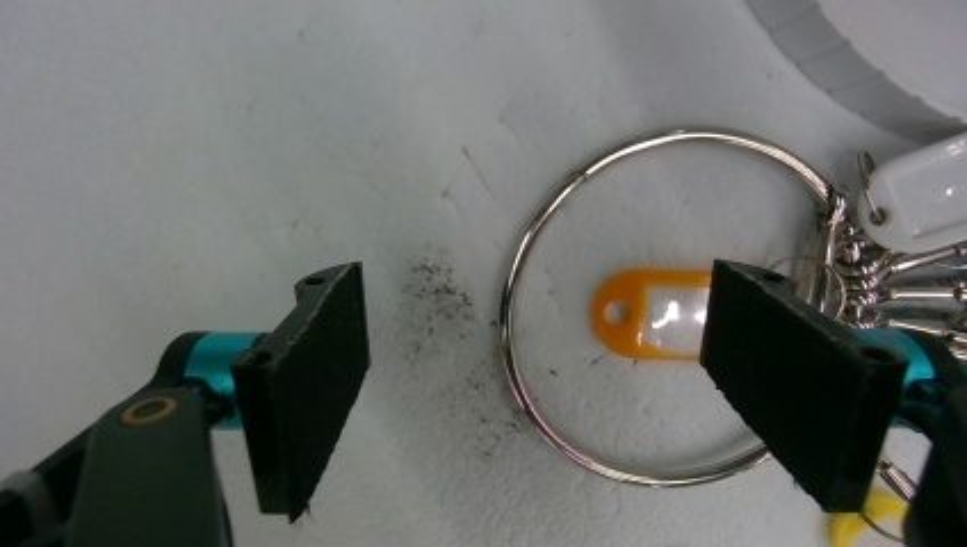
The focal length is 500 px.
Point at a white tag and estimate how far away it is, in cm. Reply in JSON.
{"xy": [924, 194], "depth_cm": 10.5}
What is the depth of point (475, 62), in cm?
11.0
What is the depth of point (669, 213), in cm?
11.8
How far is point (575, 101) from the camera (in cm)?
11.3
